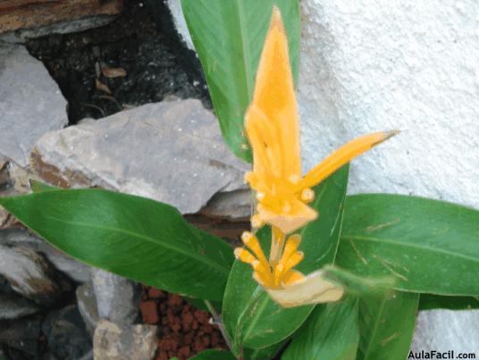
Q: How long do you think the gray rock at (x=145, y=155) is, in centimetres?
A: That's around 17.7 cm.
Q: Teleop here, how wide is the broad green leaf at (x=256, y=302) so I can set the jaws, in centimetres?
A: It's about 5.6 cm across.
Q: farther from camera: the plant stem at (x=219, y=323) or the broad green leaf at (x=256, y=302)?
A: The plant stem, I'd say.
